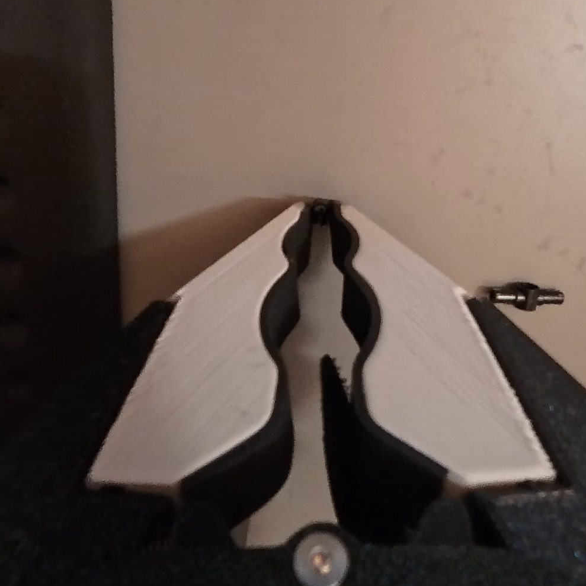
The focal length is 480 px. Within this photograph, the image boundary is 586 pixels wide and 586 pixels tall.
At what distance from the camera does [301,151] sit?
0.478 ft

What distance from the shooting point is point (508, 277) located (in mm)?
157

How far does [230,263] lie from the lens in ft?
0.351

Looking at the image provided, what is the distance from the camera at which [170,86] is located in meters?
0.141

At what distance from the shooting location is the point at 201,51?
136 millimetres

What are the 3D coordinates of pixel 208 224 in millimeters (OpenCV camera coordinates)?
(-27, -24, 158)

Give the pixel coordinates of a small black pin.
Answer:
(318, 212)

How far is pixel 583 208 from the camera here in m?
0.145

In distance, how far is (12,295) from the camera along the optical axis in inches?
6.03

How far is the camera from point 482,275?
157mm
